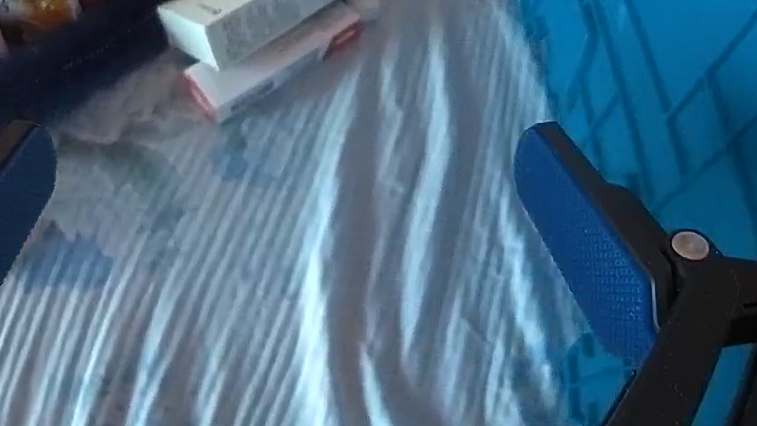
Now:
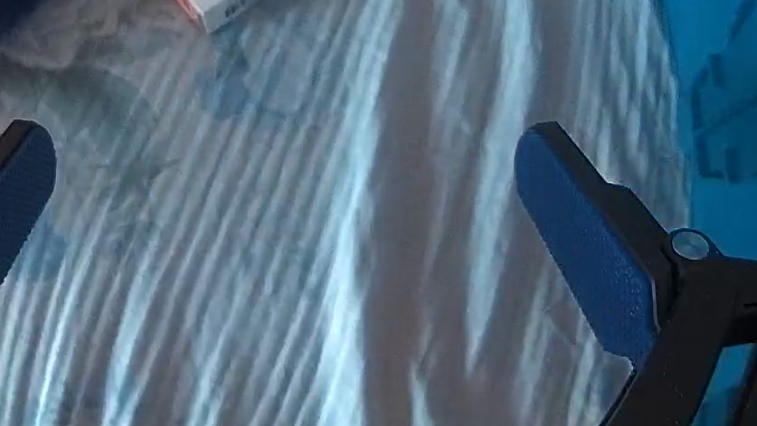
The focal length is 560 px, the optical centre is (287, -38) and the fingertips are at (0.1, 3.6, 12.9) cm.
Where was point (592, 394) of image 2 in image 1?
[505, 380]
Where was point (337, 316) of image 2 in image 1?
[309, 312]
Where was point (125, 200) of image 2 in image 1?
[158, 232]
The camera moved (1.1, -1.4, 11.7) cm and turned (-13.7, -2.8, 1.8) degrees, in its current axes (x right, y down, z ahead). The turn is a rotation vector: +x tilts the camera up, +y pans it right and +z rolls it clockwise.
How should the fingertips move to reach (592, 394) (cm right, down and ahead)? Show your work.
In image 1: (505, 380)
Lens distortion: too large to triangulate
Estimated depth ~ 15.6 cm
Right of the camera ~ 12.9 cm
Down from the camera ~ 18.3 cm
From the fingertips = (right, down, depth) - fingertips = (12.9, 18.3, 15.6) - (0.1, 3.6, 12.9) = (12.8, 14.7, 2.7) cm
Between the fingers? no
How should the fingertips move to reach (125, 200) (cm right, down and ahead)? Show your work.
In image 1: (158, 232)
Lens distortion: too large to triangulate
Estimated depth ~ 21.5 cm
Right of the camera ~ -6.9 cm
Down from the camera ~ 10.1 cm
From the fingertips = (right, down, depth) - fingertips = (-6.9, 10.1, 21.5) - (0.1, 3.6, 12.9) = (-7.0, 6.5, 8.6) cm
Between the fingers? no
